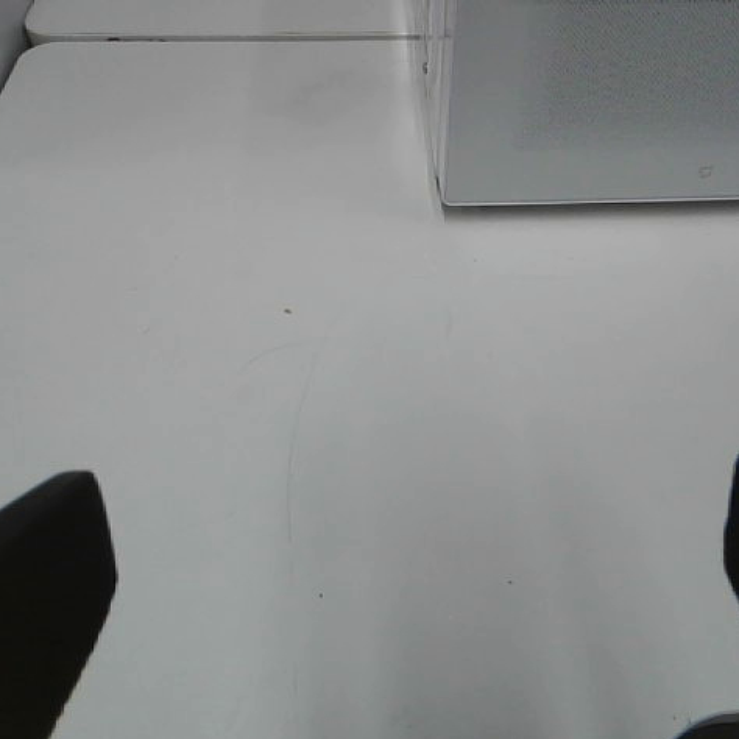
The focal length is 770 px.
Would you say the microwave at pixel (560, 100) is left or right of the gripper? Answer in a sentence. The microwave at pixel (560, 100) lies to the gripper's right.
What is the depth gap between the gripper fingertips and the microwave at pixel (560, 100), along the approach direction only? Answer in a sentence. In the gripper's forward direction, the gap from the tips to the microwave at pixel (560, 100) measures 40.0 cm.
